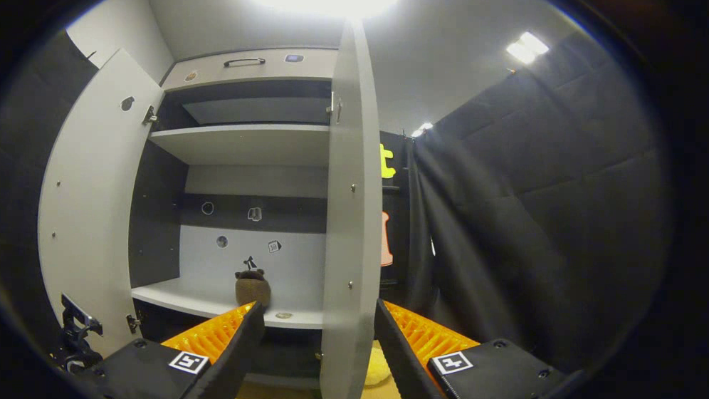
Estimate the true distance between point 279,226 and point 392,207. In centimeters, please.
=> 75
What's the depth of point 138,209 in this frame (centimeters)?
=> 36
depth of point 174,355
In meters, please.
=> 0.05
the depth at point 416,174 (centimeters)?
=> 138
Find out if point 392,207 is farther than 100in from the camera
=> No.
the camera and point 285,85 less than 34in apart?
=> Yes.
